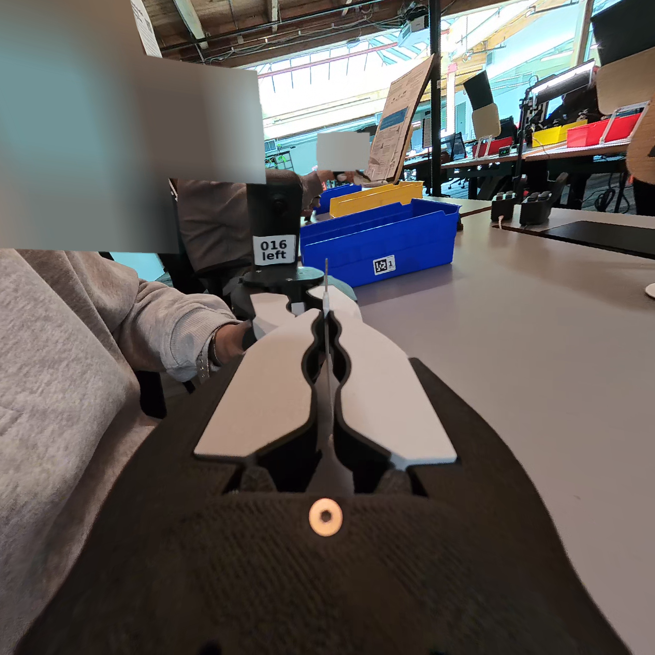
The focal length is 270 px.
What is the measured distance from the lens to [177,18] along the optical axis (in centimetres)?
411.4

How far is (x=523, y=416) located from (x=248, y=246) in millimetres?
1036

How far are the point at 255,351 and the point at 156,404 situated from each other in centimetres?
40.4

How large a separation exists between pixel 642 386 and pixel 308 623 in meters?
0.32

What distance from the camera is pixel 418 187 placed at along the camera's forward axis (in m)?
0.87

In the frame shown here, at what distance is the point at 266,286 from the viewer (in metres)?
0.23

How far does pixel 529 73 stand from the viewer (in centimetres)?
486.8

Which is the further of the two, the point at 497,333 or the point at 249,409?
the point at 497,333

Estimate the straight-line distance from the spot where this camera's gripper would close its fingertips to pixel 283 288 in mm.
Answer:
95

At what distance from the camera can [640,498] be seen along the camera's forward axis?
16.2 cm

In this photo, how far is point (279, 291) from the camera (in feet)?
0.75

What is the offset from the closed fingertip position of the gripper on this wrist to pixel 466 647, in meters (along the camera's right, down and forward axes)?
(0.019, 0.051, -0.108)

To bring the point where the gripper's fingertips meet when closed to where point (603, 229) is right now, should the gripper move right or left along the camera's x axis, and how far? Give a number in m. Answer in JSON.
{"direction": "right", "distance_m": 0.511}

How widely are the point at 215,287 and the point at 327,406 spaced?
101.8cm

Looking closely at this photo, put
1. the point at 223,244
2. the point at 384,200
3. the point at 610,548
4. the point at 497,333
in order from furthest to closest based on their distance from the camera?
the point at 223,244 → the point at 384,200 → the point at 497,333 → the point at 610,548

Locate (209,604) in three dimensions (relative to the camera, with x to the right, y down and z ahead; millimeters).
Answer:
(-17, 41, 41)

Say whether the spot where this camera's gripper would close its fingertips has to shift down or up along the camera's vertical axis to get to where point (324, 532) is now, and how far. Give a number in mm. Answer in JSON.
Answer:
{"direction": "down", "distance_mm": 46}

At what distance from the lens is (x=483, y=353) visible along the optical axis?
0.972ft

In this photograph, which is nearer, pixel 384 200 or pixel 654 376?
pixel 654 376

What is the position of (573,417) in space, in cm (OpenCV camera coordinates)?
(19.1, 7.0, 21.3)

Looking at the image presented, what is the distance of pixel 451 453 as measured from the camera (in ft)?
0.22

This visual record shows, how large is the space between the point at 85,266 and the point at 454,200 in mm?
1140

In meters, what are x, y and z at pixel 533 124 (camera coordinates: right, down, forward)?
(1.914, -1.889, 2.555)

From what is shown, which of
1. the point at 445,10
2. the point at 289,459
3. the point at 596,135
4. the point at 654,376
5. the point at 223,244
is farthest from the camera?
the point at 445,10

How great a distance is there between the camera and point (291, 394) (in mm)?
81

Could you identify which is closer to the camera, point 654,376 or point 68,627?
point 68,627

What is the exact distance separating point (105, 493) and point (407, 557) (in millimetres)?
262
